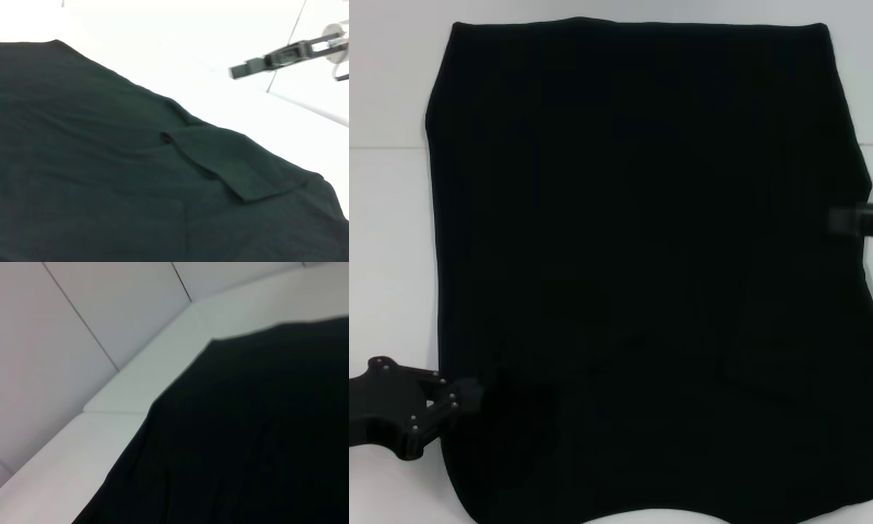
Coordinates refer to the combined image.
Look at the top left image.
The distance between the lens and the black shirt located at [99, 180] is 36.3 centimetres.
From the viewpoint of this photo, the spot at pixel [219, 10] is 92.5 centimetres away.
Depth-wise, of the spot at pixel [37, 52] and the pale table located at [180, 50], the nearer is the spot at pixel [37, 52].
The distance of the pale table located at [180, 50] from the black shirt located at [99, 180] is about 72.9 centimetres.
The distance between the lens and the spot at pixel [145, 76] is 73.7 centimetres.
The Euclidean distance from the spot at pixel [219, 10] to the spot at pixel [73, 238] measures 80.3 centimetres.
